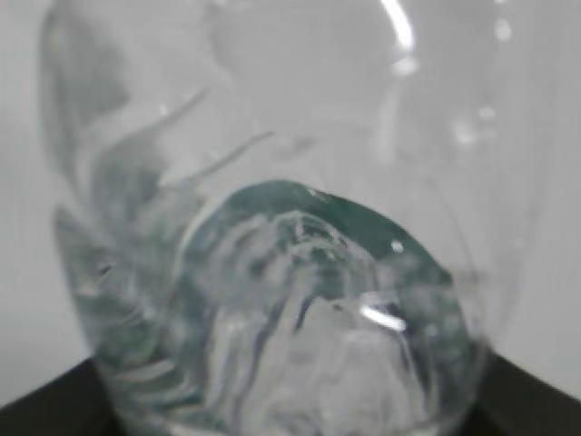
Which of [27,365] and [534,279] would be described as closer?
[27,365]

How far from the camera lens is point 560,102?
33.9cm

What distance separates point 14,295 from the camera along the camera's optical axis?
22.4 cm

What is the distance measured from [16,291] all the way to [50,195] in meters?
0.07

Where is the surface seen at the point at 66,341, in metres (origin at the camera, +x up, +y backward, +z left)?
(-0.075, -0.240, 0.121)

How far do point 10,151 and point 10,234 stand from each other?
58mm

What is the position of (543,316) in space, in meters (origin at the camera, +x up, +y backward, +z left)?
(-0.077, -0.303, -0.169)

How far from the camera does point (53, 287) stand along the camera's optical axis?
0.25 metres

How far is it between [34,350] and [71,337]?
25 millimetres

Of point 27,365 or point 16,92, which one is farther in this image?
point 16,92

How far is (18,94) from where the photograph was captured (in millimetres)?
294

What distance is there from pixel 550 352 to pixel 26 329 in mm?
312

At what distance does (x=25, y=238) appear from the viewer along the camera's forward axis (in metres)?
0.25

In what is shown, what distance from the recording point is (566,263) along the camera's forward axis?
12.17 inches

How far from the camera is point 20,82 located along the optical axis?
296 millimetres

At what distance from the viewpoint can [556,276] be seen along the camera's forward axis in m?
0.31

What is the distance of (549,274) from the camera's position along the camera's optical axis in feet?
1.01

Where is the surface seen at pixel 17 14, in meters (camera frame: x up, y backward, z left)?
(0.129, -0.309, 0.190)

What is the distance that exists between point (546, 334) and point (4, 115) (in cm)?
37.5
